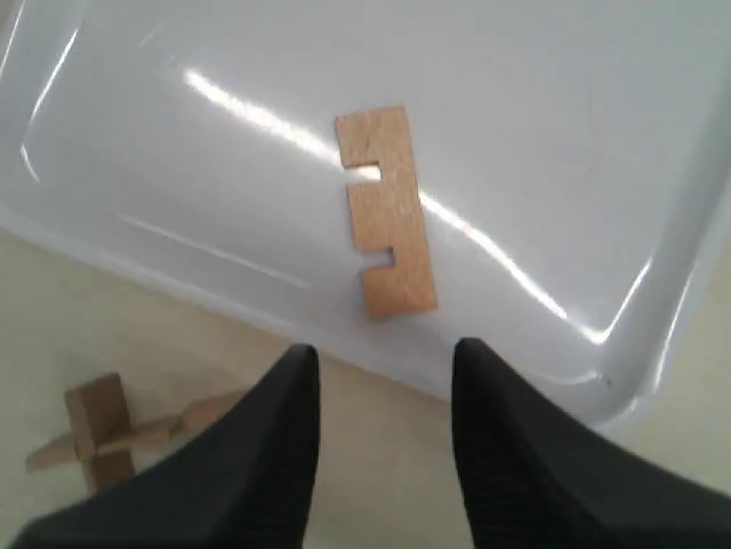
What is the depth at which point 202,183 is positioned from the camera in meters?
0.207

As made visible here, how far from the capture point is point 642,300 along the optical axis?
0.203 metres

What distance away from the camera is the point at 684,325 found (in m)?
0.200

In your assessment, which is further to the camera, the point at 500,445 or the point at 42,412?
the point at 42,412

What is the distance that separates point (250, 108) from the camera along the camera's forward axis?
20.7cm

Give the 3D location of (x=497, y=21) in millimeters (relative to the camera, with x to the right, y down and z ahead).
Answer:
(48, -83, 205)

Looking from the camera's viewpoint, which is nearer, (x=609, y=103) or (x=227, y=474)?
(x=227, y=474)

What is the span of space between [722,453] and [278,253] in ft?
0.580

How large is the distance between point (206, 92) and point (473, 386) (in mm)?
157

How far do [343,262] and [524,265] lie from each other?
6.6 centimetres

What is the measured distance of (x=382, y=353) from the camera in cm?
20.5

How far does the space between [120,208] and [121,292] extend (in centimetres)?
3.1

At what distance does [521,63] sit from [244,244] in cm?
12.0

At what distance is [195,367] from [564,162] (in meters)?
0.154

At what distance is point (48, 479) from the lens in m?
0.212

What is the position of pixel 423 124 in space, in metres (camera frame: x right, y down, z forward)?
(0.022, -0.047, 0.206)

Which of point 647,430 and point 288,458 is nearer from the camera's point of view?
point 288,458

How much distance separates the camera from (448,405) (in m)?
0.208

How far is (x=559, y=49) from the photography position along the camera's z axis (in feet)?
0.671

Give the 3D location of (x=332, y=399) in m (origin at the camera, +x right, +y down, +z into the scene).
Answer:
(-0.012, 0.055, 0.209)

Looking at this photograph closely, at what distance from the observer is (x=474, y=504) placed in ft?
0.333
